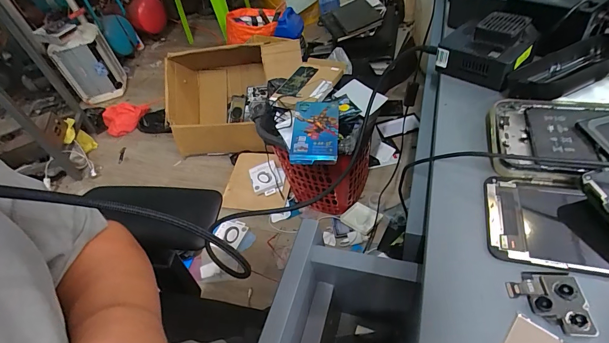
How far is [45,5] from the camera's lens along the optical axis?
6.676 ft

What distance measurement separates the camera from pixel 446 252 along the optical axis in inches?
9.31

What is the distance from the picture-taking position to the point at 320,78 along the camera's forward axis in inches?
40.20

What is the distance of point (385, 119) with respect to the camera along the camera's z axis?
138.4 cm

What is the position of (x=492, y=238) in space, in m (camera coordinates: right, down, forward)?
(0.132, 0.047, 0.235)

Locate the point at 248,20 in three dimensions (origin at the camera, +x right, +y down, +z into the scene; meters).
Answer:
(-0.329, -0.888, 1.978)

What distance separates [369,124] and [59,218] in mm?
751

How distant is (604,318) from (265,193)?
41.86 inches

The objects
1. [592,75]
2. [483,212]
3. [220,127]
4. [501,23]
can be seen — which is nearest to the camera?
[483,212]

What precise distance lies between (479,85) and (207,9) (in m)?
2.647

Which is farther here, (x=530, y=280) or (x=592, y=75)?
(x=592, y=75)

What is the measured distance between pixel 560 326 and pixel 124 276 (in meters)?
0.299

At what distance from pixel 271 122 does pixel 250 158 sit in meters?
0.431

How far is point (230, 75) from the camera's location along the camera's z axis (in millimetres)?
1549

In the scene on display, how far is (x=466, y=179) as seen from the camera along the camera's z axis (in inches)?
10.71

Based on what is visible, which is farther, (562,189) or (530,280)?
(562,189)

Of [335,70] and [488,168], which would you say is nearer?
[488,168]

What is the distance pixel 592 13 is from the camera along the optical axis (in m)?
0.309

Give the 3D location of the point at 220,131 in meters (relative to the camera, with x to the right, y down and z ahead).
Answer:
(-0.338, -0.161, 1.354)

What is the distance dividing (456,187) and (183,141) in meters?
1.361

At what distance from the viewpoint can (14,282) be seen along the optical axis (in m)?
0.178

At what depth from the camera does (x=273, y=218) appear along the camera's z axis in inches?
46.71

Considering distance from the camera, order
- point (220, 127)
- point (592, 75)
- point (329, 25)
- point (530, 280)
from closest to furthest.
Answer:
point (530, 280) < point (592, 75) < point (220, 127) < point (329, 25)
